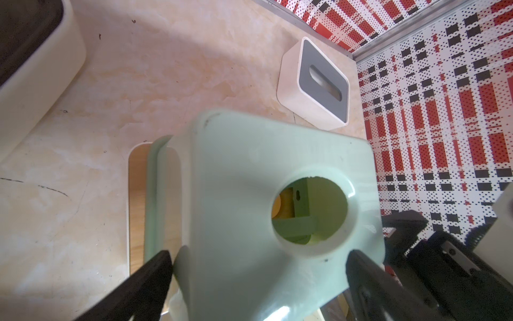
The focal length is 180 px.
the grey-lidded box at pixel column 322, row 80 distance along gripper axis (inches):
13.9
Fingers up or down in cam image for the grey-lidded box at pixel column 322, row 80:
up
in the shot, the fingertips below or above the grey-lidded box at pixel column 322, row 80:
below
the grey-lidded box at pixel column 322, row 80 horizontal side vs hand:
right
